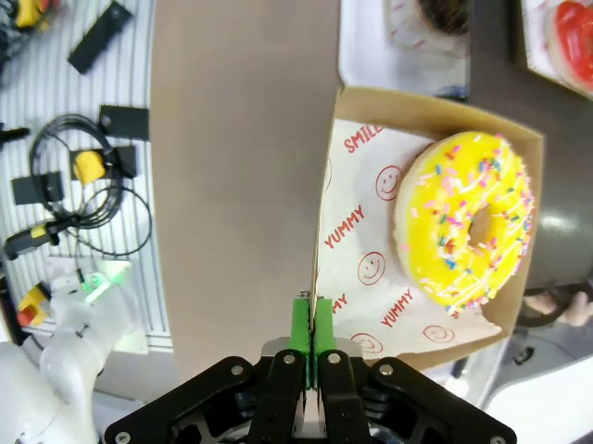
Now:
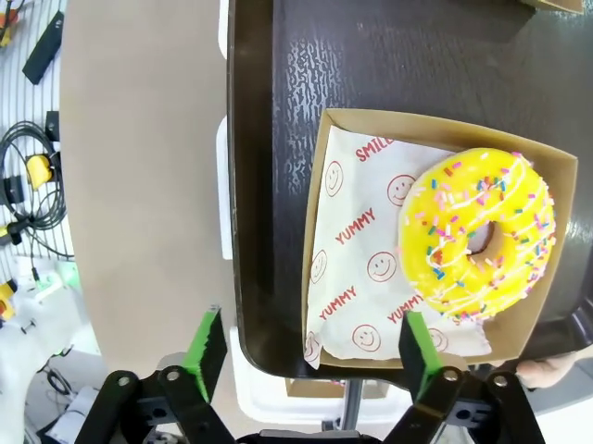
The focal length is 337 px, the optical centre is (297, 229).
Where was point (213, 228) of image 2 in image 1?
[314, 225]
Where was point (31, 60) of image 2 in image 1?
[80, 48]
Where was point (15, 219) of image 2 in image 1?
[53, 218]
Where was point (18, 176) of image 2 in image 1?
[57, 172]
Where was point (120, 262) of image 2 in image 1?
[214, 258]
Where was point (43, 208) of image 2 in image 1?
[89, 207]
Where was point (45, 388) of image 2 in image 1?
hidden
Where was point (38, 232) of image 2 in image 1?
[81, 231]
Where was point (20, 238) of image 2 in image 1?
[58, 238]
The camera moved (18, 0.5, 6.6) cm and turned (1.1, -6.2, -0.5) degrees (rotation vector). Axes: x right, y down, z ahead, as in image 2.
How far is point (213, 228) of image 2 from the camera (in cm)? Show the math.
Match in image 1: (314, 225)
Lens distortion: small
Corrected for the turn = (314, 225) rotated by (-1.1, 6.2, 0.5) degrees = (351, 232)
Parallax in x = 351 − 213 = 138 px
Pixels from centre = 351 − 297 = 54 px
Depth = (focal length × move right − pixels from centre × move ahead) / parallax = (337 × 18 − 54 × 6.6) / 138 = (6066 − 356.4) / 138 = 5709.6 / 138 = 41.4 cm
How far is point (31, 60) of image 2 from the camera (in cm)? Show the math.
Match in image 1: (80, 48)
Lens distortion: too large to triangulate
Depth by eye ≈ 45.7 cm
